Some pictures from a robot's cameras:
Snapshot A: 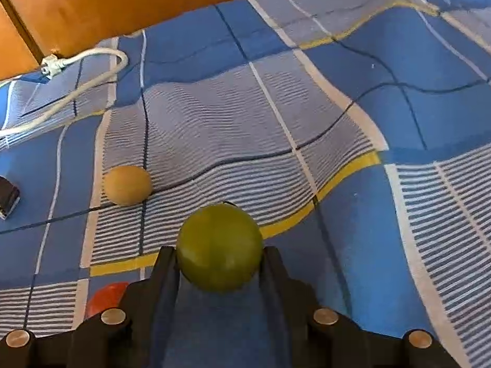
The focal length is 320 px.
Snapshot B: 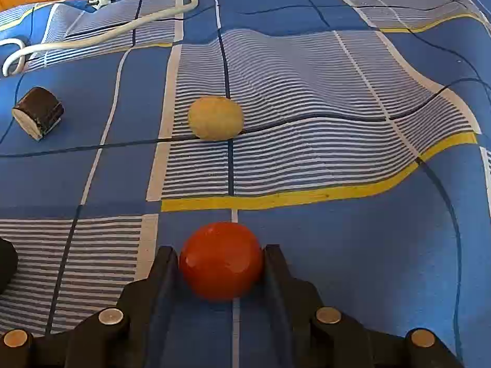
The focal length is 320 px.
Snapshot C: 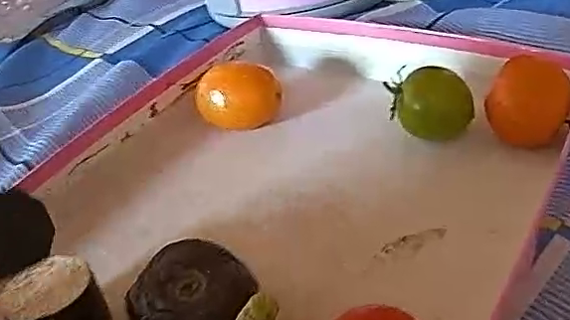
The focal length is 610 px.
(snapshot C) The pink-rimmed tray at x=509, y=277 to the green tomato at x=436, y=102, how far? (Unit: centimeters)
10.8
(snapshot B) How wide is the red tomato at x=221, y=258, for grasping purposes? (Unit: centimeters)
2.9
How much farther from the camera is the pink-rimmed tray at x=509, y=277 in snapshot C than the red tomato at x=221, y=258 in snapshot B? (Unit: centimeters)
5.1
